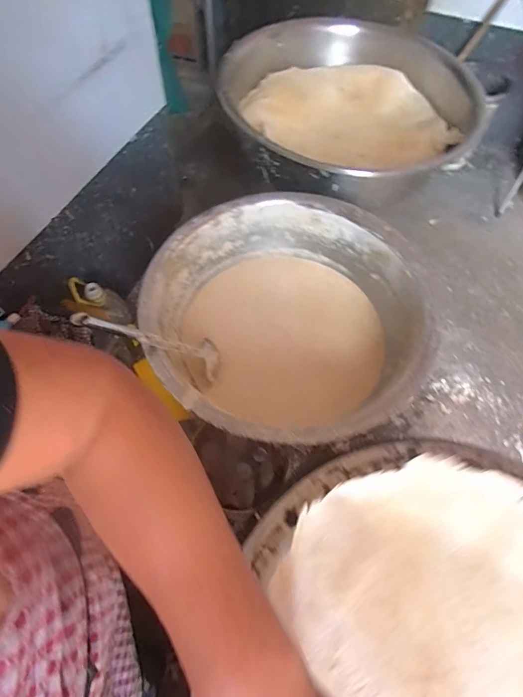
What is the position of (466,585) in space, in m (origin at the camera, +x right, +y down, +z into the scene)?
(0.219, 0.252, 0.417)

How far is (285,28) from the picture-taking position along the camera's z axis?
1096 mm

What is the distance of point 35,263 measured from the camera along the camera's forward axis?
3.368 feet

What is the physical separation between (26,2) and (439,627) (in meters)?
1.229

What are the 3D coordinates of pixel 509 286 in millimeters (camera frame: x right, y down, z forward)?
(1039, -262, 1640)

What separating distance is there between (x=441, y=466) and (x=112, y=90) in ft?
3.999

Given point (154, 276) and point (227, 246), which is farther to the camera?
point (227, 246)

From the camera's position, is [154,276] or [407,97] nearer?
[154,276]

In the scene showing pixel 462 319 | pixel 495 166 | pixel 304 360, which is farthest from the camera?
pixel 495 166

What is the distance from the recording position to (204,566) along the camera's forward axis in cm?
21.4

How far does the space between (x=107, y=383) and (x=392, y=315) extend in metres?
0.696

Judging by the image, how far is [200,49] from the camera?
1897 millimetres

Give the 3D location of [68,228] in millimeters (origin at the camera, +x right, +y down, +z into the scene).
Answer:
(-541, -336, 1096)

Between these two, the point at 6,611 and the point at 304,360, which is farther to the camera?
the point at 304,360

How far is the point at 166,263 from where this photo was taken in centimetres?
77.9

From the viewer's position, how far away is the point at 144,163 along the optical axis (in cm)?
131.5

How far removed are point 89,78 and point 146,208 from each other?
1.494 ft

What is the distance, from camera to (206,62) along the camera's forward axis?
77.04 inches

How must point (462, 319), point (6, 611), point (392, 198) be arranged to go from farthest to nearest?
1. point (462, 319)
2. point (392, 198)
3. point (6, 611)

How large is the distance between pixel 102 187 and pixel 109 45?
35.3 cm

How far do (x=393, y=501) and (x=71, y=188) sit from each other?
3.574 feet

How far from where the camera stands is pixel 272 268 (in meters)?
0.939

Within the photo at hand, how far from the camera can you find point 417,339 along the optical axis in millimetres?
725
